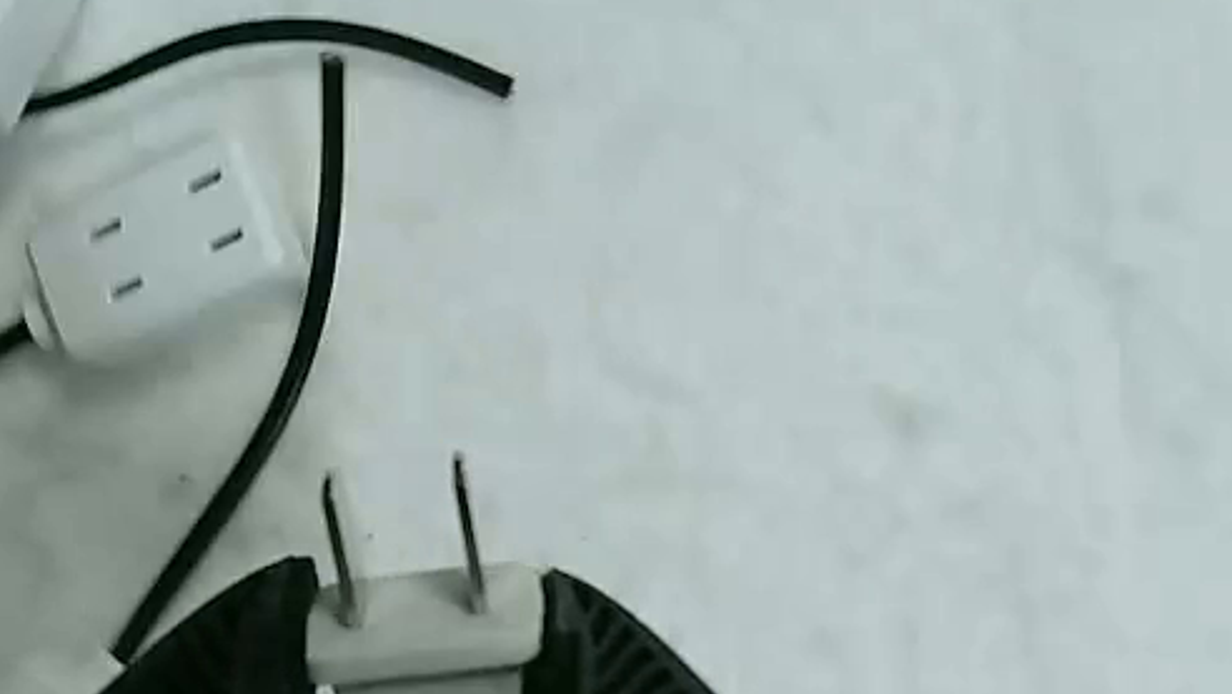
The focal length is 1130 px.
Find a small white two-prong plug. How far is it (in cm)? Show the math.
Position in the image: (419, 652)
Edge pixels: (311, 668), (518, 690)
Size in the image = sqrt((518 - 311)**2 + (690 - 668)**2) = 208 px
Actual size ~ 2.3 cm
Distance from the camera = focal length * actual size / size in the image = 1130 * 2.3 / 208 = 12.5 cm
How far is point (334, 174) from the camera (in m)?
0.23
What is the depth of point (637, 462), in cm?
22.1
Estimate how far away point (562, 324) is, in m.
0.23
